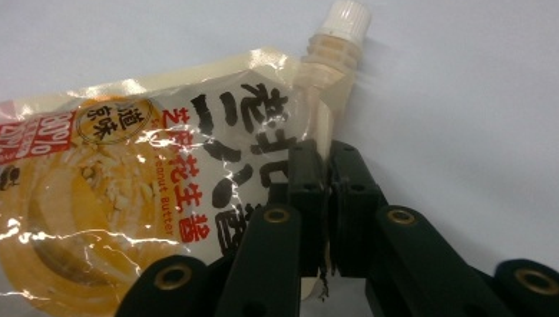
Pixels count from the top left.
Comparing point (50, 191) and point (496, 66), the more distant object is point (496, 66).
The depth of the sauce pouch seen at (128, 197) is 94 millimetres.
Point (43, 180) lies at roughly 97 millimetres from the camera.
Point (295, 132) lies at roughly 95 millimetres from the camera.
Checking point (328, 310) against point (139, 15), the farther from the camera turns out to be point (139, 15).
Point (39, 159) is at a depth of 100 millimetres.
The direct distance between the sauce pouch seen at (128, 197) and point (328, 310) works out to 68 millimetres.
